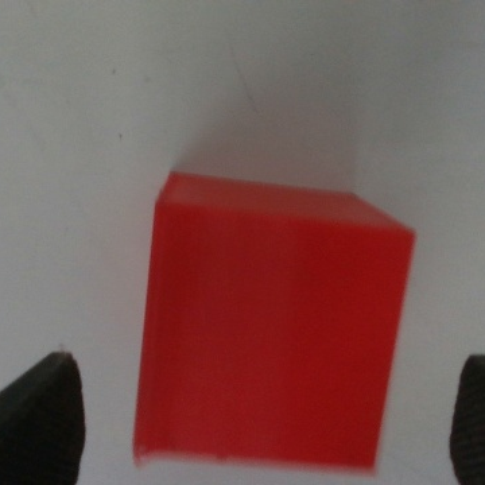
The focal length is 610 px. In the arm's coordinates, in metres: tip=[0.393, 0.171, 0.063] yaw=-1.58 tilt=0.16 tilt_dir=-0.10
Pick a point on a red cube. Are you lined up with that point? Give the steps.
Red cube: pixel (279, 267)
Where the gripper would land: (263, 375)
Error right in the picture ≈ 0.004 m
Error up in the picture ≈ 0.024 m
Picture right, in the arm's axes = (cos(yaw), sin(yaw)) = (cos(-1.58), sin(-1.58)) = (-0.009, -1.000)
Picture up, in the arm's axes = (-sin(yaw), cos(yaw)) = (1.000, -0.009)
Move = error right × picture right + error up × picture up = 0.004 × (-0.009, -1.000) + 0.024 × (1.000, -0.009) = (0.024, -0.004) m
New position = tip + move = (0.393, 0.171) + (0.024, -0.004) = (0.417, 0.167) m
Distance to move = √(0.024² + (-0.004)²) = 0.024 m
Lined up (within 0.02 m)? 0.024 ≥ 0.02, so no
